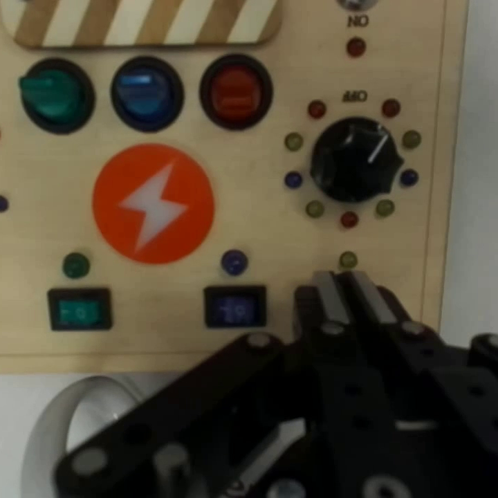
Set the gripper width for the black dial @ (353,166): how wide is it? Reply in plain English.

Edge to edge, the black dial @ (353,166) spans 1 inch.

